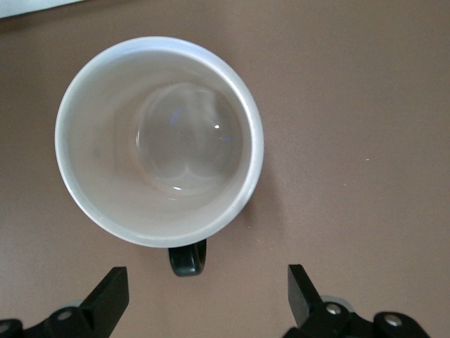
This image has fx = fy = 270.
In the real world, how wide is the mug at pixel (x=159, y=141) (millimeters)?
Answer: 95mm
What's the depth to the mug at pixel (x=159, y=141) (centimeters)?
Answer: 20.8cm
